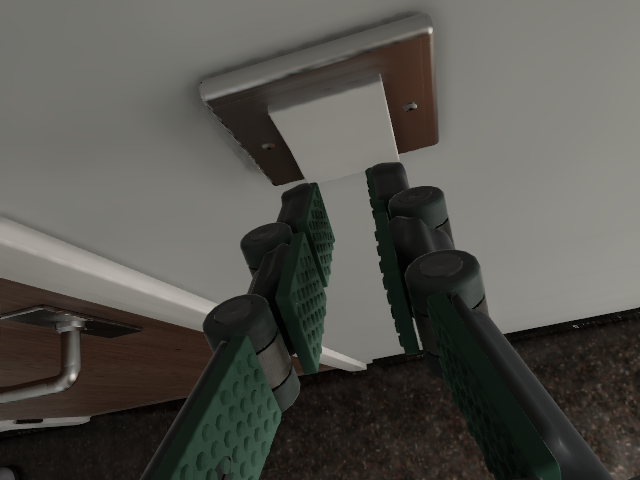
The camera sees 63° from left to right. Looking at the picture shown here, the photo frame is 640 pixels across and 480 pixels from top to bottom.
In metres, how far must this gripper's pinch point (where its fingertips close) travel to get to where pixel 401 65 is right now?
0.065

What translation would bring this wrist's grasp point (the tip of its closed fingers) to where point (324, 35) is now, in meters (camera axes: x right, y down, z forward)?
(-0.008, -0.068, 0.011)

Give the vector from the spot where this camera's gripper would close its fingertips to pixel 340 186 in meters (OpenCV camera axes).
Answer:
(0.002, -0.028, 0.131)

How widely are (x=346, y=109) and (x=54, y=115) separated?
0.111m

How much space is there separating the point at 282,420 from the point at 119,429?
49.9 centimetres

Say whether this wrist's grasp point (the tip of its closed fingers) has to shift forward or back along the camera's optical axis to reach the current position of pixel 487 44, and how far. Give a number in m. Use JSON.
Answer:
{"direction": "forward", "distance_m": 0.031}

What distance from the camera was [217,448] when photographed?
92mm

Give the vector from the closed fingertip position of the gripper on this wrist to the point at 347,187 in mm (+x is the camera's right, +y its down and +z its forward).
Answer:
(6, -27, 134)

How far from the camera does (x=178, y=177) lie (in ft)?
0.851

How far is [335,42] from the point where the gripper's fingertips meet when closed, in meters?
0.066

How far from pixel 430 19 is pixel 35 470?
1801 millimetres

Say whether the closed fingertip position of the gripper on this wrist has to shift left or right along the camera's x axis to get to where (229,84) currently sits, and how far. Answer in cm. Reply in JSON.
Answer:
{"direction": "left", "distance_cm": 4.2}

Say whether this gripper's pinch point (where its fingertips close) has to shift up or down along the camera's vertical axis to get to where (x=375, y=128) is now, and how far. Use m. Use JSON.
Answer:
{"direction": "up", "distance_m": 0.043}

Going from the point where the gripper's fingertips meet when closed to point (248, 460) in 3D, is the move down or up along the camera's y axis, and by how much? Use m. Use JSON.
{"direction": "down", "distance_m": 0.047}

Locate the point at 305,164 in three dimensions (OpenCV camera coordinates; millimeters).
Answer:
(-6, -33, 231)

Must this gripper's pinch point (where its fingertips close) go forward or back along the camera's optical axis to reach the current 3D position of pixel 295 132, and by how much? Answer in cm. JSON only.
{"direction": "forward", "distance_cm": 3.9}

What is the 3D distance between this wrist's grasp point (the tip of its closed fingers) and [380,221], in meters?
0.031

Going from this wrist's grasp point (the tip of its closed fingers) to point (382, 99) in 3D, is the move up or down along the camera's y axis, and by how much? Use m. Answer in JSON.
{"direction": "up", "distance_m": 0.050}

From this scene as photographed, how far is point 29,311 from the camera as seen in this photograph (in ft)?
1.393

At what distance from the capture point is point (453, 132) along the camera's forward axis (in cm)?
26.3
